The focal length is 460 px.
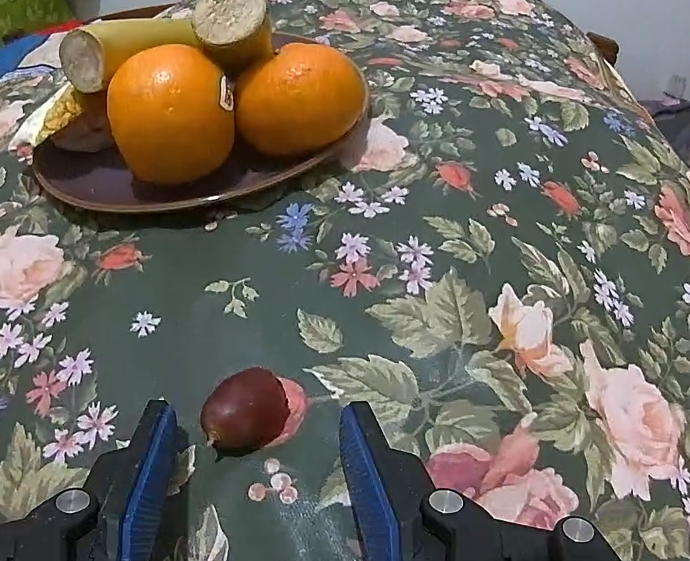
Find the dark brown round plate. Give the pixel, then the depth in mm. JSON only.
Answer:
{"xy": [90, 194], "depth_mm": 194}

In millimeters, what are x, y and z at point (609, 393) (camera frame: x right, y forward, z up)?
(100, 147, -39)

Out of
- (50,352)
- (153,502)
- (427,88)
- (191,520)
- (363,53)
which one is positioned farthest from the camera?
(363,53)

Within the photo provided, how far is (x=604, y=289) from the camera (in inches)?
7.17

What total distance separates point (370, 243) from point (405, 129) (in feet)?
0.29

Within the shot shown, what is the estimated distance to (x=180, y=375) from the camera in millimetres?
134

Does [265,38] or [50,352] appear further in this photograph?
[265,38]

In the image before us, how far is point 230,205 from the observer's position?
197 mm

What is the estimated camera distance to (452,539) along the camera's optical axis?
0.07 metres

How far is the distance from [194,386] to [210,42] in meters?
0.14

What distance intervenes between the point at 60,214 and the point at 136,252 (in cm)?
6.4

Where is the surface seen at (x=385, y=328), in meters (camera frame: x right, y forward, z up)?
(0.013, 0.149, -0.015)

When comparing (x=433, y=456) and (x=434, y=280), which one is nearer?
(x=433, y=456)

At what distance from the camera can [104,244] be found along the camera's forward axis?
0.590 ft

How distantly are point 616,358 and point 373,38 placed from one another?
0.37 m

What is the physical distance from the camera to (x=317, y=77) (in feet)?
0.60

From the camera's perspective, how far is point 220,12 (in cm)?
16.8

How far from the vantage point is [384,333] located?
0.15m
